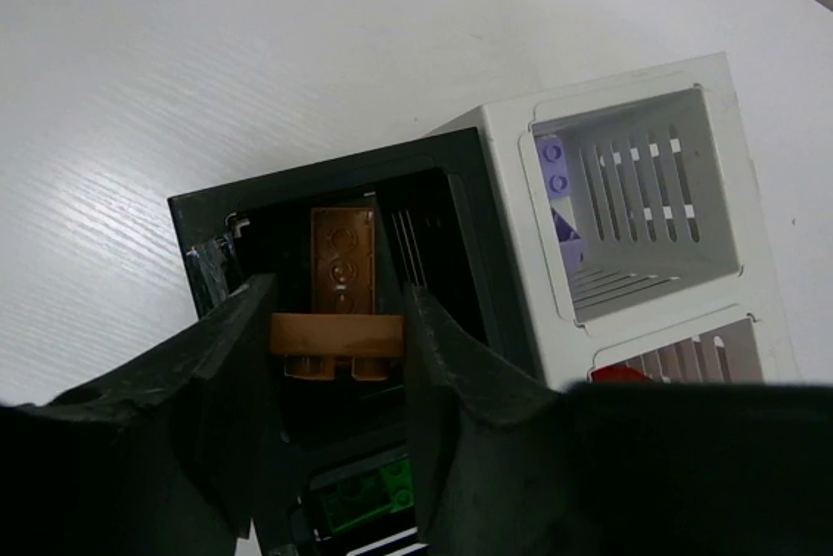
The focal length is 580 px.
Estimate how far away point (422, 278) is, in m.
0.263
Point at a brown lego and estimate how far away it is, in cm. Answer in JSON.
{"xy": [336, 336], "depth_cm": 13.5}
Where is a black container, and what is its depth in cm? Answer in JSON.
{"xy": [217, 221], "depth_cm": 18.5}
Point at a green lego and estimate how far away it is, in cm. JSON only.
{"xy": [363, 497], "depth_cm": 27.4}
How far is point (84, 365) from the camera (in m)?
0.295
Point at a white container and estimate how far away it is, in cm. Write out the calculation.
Position in the image: (509, 151)
Endpoints: (579, 85), (639, 355)
Apparent size = sqrt((639 - 579)**2 + (355 - 85)**2) = 277 px
True size ~ 10.2 cm
Depth = focal length * true size / apparent size = 580 * 10.2 / 277 = 21.4 cm
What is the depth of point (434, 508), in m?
0.080
